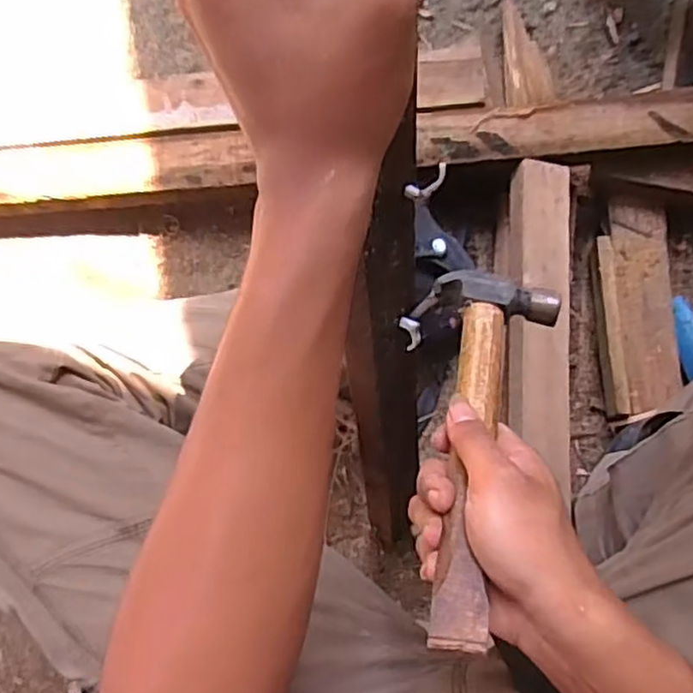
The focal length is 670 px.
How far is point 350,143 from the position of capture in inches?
10.03

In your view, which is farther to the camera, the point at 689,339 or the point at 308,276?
the point at 689,339

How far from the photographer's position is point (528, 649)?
12.18 inches

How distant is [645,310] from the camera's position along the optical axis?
0.76 m

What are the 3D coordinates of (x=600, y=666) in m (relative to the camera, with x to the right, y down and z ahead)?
(0.115, 0.146, 0.282)

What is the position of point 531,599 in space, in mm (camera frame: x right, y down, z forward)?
(86, 118, 294)

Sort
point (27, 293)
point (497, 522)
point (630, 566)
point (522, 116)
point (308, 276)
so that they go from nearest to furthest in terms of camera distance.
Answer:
point (308, 276), point (497, 522), point (630, 566), point (522, 116), point (27, 293)

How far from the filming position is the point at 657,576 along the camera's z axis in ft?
1.27

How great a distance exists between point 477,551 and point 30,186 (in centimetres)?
67.2

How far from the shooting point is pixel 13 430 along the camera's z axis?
1.449ft

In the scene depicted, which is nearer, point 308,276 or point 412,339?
point 308,276

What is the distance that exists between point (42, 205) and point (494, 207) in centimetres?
50.7

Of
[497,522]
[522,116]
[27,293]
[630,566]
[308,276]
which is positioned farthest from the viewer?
[27,293]

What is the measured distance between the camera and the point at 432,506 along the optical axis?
33.7cm

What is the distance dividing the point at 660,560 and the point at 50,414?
1.319ft

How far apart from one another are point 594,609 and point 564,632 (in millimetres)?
17

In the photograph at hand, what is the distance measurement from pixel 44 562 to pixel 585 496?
453 mm

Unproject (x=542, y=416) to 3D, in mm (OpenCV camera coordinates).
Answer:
(204, 76, 676)

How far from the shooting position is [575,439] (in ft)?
2.60

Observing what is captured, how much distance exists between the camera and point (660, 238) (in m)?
0.77

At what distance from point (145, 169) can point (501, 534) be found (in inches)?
24.32

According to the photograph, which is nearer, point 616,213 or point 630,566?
point 630,566

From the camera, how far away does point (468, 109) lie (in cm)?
73.6
